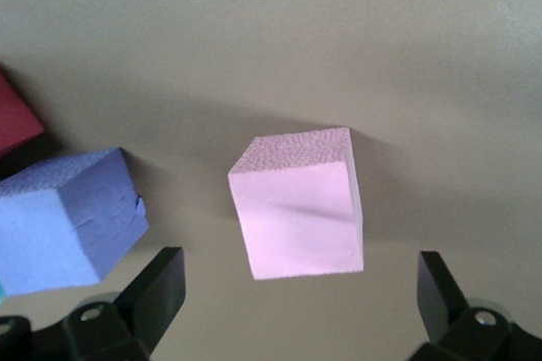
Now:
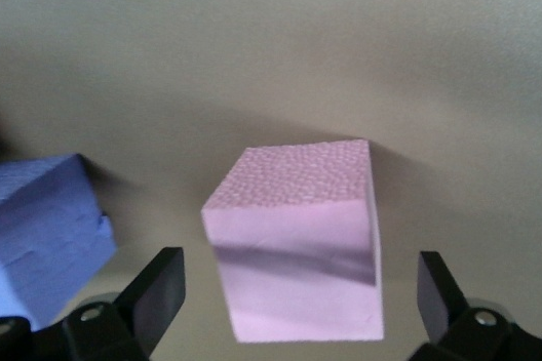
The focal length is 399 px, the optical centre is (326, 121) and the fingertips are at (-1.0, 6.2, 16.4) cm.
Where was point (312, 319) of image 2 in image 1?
[310, 257]
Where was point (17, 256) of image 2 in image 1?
[83, 222]
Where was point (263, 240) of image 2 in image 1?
[272, 196]
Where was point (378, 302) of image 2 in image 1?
[358, 240]
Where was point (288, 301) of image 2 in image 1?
[291, 243]
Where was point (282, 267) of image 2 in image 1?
[286, 216]
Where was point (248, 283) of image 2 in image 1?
[261, 230]
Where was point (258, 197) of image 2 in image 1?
[268, 165]
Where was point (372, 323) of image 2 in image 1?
[354, 258]
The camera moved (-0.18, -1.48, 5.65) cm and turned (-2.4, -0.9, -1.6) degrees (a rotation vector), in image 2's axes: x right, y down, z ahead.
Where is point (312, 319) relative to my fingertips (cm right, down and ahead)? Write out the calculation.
Match in image 1: (310, 257)
Lens distortion: small
With the camera's turn undone = (310, 257) rotated by (2.4, 0.9, 1.6) degrees = (313, 238)
Disparity in y = 238 - 319 = -81 px
Pixels from centre = 238 - 121 = 117 px
Depth = (focal length * move down - pixels from centre * move ahead) / disparity = (399 * (-1.48) - 117 * 5.65) / (-81) = (-590.52 - 661.05) / (-81) = -1251.57 / (-81) = 15.5 cm
Right of the camera = (x - centre x) * depth / focal length = (312 - 326) * 15.5 / 399 = -0.5 cm
Down from the camera = (y - centre y) * depth / focal length = (319 - 121) * 15.5 / 399 = 7.7 cm
Offset = (right, down, depth) - fingertips = (-0.5, 7.7, 15.5) - (-1.0, 6.2, 16.4) = (0.5, 1.5, -0.9) cm
Between the fingers? maybe
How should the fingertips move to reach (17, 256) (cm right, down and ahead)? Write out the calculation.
Match in image 1: (83, 222)
Lens distortion: small
With the camera's turn undone = (83, 222) rotated by (2.4, 0.9, 1.6) degrees = (91, 197)
Disparity in x = 91 - 17 = 74 px
Pixels from centre = 91 - 326 = -235 px
Depth = (focal length * move right - pixels from centre * move ahead) / disparity = (399 * (-0.18) - (-235) * 5.65) / 74 = (-71.82 - (-1327.75)) / 74 = 1255.93 / 74 = 17.0 cm
Right of the camera = (x - centre x) * depth / focal length = (17 - 326) * 17.0 / 399 = -13.2 cm
Down from the camera = (y - centre y) * depth / focal length = (256 - 121) * 17.0 / 399 = 5.8 cm
Offset = (right, down, depth) - fingertips = (-13.2, 5.8, 17.0) - (-1.0, 6.2, 16.4) = (-12.2, -0.4, 0.6) cm
Between the fingers? no
